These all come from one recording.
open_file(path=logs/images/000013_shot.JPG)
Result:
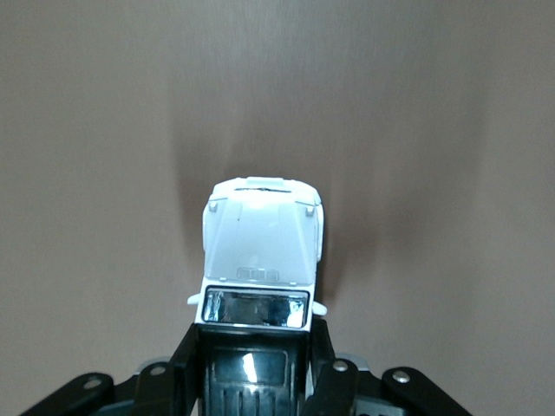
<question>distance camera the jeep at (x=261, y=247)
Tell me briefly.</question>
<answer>About 14.0 cm from the camera.</answer>
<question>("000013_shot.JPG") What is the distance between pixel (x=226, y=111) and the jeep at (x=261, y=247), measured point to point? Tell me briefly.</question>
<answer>Straight line: 6.5 cm.</answer>
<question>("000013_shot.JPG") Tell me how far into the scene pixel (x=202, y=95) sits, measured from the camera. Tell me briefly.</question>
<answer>Maybe 15.4 cm.</answer>
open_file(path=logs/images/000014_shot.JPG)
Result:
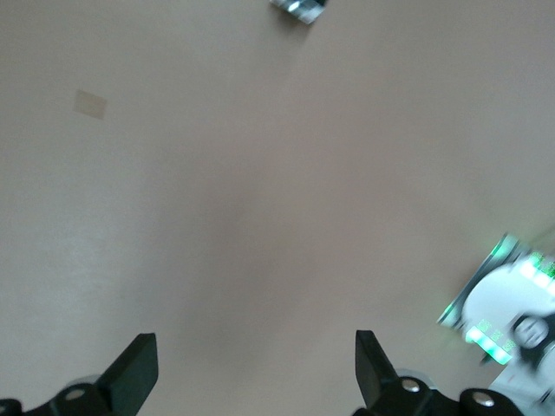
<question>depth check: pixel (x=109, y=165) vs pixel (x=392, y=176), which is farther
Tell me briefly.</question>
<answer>Pixel (x=392, y=176) is deeper.</answer>
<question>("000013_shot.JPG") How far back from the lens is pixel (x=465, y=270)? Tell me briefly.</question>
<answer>Maybe 16.4 cm.</answer>
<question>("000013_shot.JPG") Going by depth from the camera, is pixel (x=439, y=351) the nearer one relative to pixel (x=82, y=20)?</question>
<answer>no</answer>
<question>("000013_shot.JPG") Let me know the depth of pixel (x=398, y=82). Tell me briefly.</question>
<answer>The camera is 14.7 cm from pixel (x=398, y=82).</answer>
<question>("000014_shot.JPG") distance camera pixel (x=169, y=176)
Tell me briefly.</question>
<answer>I'd say 41.2 cm.</answer>
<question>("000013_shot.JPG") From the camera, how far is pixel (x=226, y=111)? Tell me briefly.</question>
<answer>Depth: 15.5 cm.</answer>
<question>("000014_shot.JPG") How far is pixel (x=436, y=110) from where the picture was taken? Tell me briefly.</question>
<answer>Approximately 45.5 cm.</answer>
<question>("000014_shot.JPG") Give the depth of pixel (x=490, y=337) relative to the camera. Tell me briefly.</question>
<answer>Somewhere near 56.9 cm.</answer>
